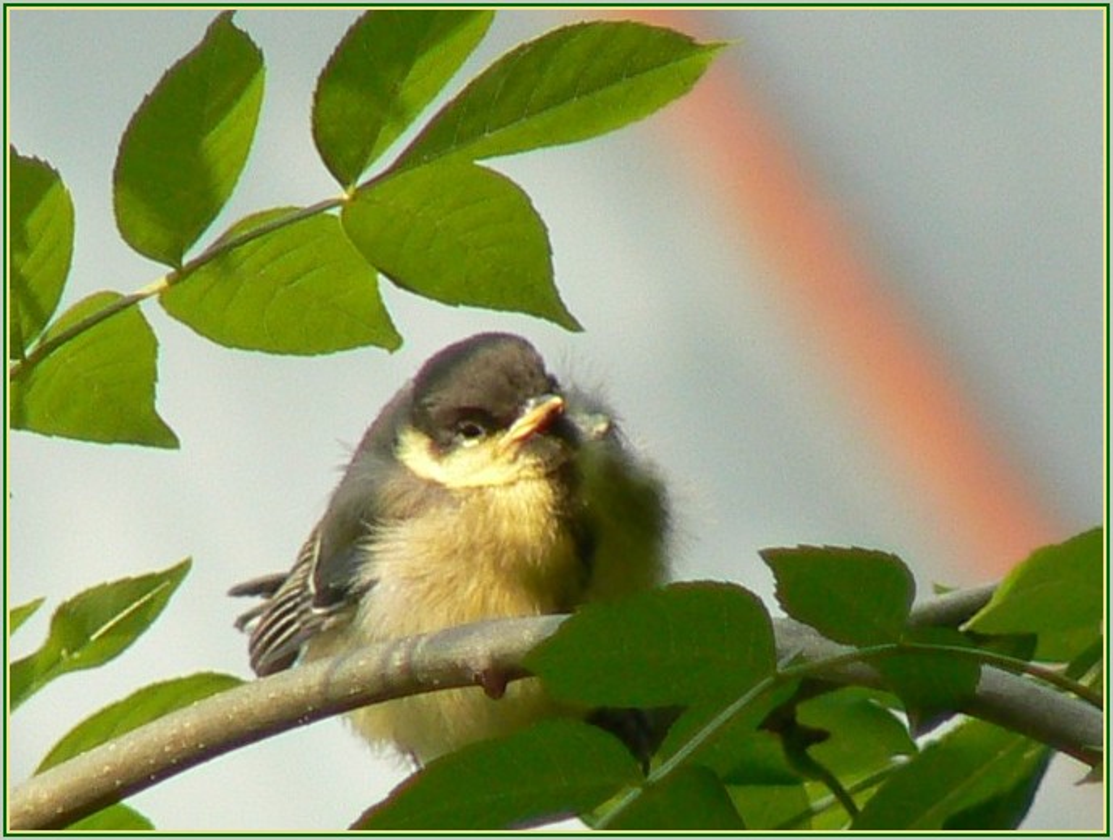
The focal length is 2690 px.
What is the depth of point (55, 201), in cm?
29.3
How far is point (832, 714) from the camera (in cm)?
29.9
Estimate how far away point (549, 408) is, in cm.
44.3
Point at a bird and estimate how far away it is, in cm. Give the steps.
Position in the image: (466, 533)
Edge pixels: (259, 675), (605, 403)
Apparent span = √((605 - 259)² + (675 - 403)²) = 440 px
Real span ≈ 7.3 cm
Depth = focal length × real span / apparent span = 2690 × 7.3 / 440 = 44.6 cm
